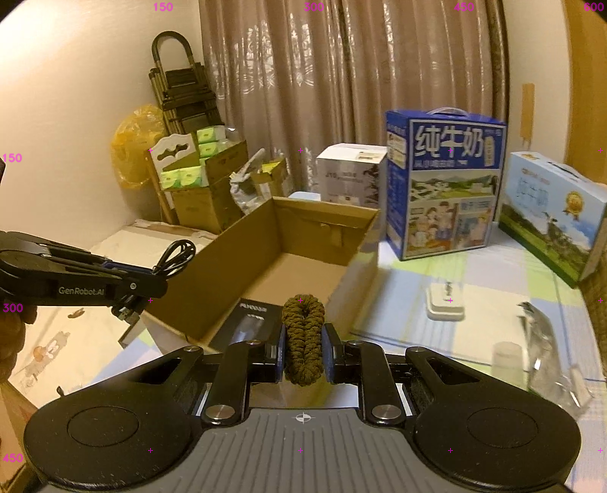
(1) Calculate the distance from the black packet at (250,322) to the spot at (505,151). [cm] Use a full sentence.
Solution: distance from the black packet at (250,322) to the spot at (505,151) is roughly 55.2 centimeters
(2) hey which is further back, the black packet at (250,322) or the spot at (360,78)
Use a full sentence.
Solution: Comparing how far the black packet at (250,322) and the spot at (360,78) are from the camera, the farther is the spot at (360,78).
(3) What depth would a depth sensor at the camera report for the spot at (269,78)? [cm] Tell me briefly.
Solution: The spot at (269,78) sits 148.9 centimeters from the camera.
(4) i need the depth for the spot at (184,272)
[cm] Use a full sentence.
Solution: From the viewpoint of this photo, the spot at (184,272) is 37.4 centimeters away.
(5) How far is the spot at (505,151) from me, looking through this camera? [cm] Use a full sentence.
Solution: The range from the camera to the spot at (505,151) is 41.4 centimeters.
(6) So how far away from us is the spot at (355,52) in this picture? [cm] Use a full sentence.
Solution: The camera is separated from the spot at (355,52) by 116.7 centimeters.
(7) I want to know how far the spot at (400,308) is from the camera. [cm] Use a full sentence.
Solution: In camera coordinates, the spot at (400,308) has a depth of 44.4 centimeters.
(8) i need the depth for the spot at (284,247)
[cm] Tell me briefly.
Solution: The depth of the spot at (284,247) is 59.7 centimeters.
